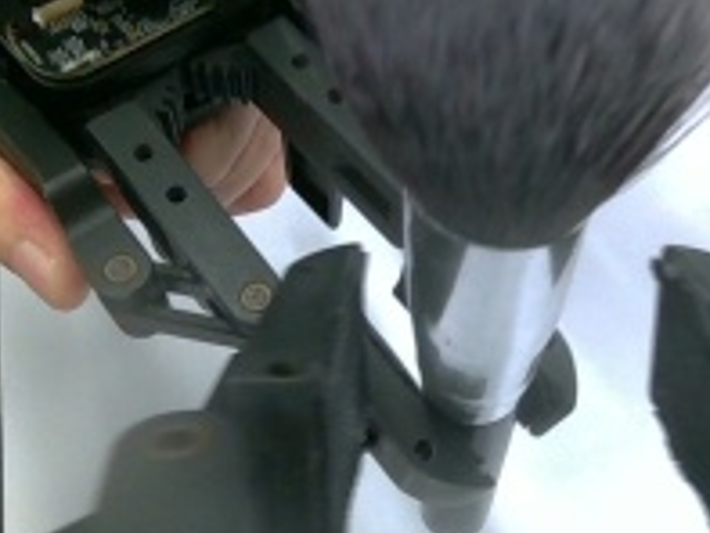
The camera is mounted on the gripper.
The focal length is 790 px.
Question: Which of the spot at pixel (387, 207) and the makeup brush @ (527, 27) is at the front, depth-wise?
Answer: The makeup brush @ (527, 27), by the look of it.

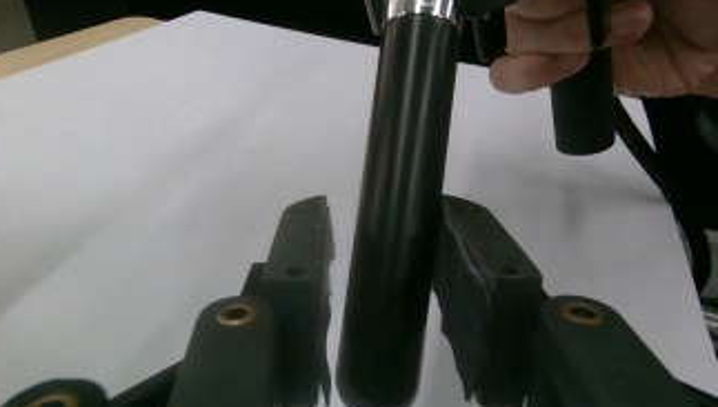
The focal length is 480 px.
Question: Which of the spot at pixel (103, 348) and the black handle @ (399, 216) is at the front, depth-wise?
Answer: The black handle @ (399, 216), by the look of it.

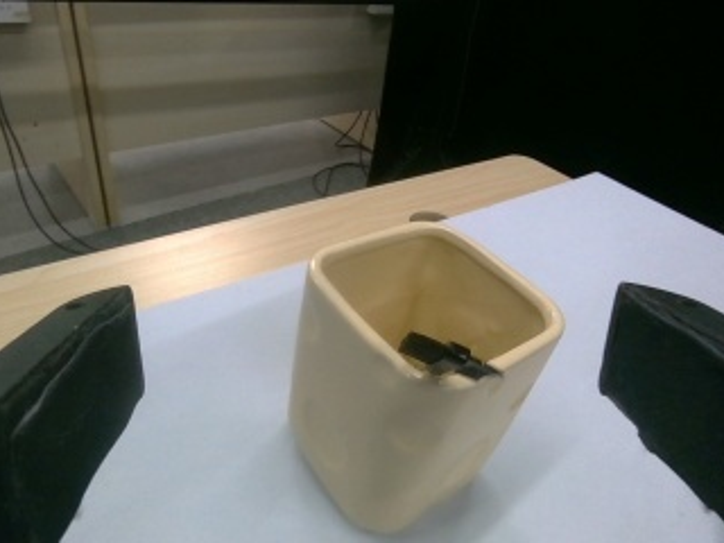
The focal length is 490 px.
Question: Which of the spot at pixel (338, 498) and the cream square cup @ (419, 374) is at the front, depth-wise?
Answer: The cream square cup @ (419, 374), by the look of it.

